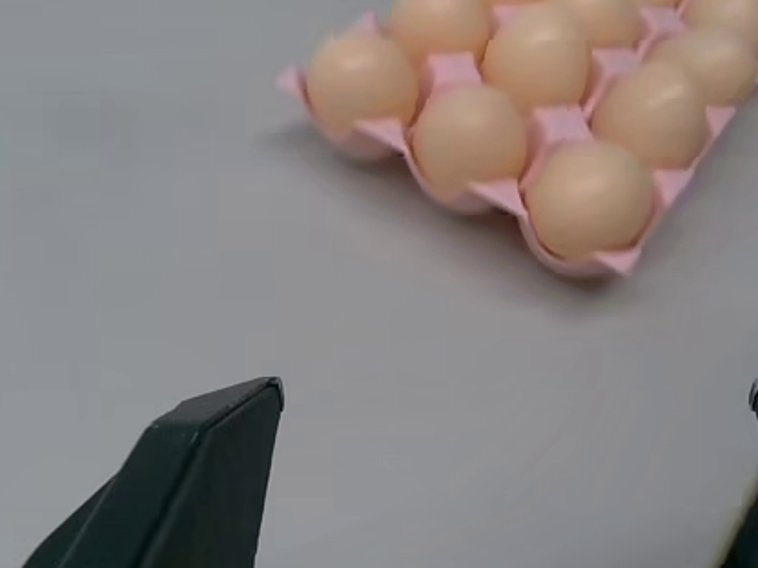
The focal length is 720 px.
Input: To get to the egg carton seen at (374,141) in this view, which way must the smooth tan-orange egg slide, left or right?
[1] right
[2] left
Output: [2] left
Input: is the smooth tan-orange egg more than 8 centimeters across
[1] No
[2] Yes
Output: [1] No
